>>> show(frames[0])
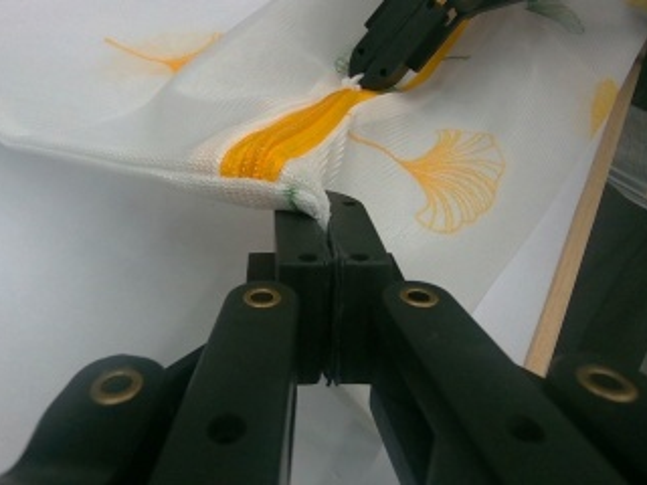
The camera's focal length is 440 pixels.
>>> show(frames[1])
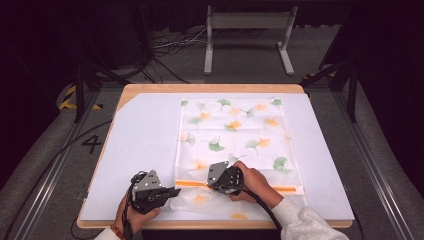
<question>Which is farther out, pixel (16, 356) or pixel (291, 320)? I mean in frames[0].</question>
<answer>pixel (16, 356)</answer>
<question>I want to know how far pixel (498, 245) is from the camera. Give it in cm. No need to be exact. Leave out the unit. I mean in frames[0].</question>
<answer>17</answer>
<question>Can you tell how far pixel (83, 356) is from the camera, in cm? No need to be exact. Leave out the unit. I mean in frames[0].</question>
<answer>11</answer>
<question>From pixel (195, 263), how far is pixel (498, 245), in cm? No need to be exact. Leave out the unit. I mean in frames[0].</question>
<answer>11</answer>
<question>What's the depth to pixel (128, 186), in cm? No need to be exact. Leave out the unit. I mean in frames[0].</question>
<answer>14</answer>
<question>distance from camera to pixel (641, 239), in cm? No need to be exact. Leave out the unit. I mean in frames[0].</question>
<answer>31</answer>
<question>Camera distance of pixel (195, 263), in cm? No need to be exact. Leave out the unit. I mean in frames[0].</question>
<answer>13</answer>
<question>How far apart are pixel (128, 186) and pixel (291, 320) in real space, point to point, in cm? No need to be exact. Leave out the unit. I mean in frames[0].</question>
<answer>10</answer>
